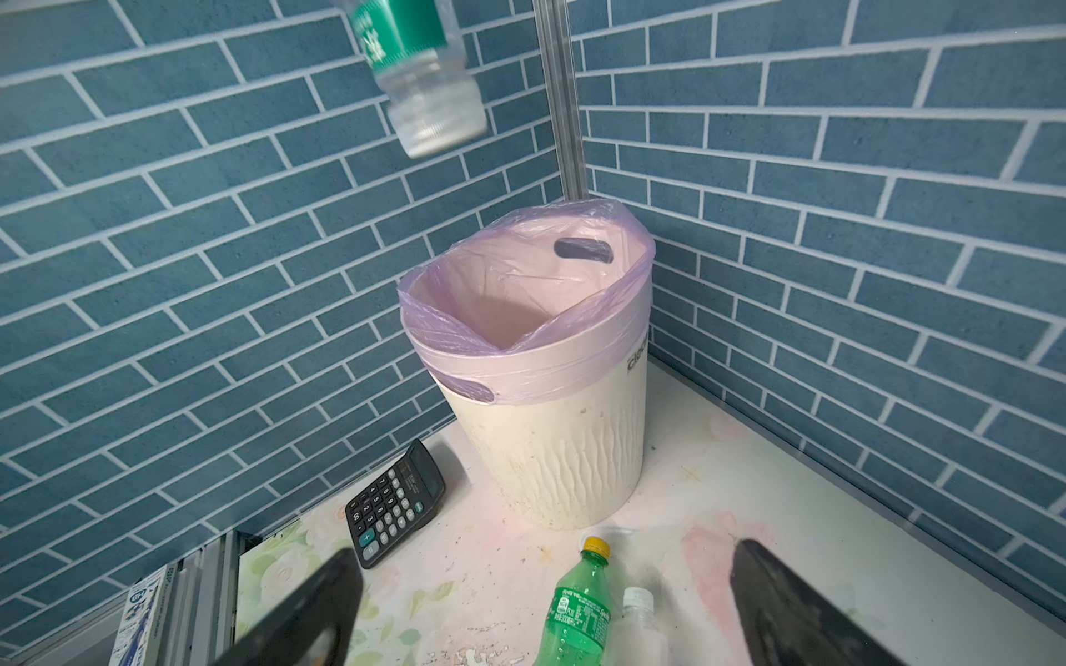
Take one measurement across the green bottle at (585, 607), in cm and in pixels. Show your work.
True size ≈ 5.8 cm
Endpoints: (553, 598), (610, 614)
Size in the image = √((610 - 553)² + (614 - 598)²) = 59 px
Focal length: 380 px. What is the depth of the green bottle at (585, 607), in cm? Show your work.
Depth = focal length × true size / size in the image = 380 × 5.8 / 59 = 37.4 cm
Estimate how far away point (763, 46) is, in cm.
35.0
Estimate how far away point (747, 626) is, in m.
0.09
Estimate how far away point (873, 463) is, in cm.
44.5
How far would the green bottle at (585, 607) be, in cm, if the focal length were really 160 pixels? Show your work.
Depth = focal length × true size / size in the image = 160 × 5.8 / 59 = 15.7 cm
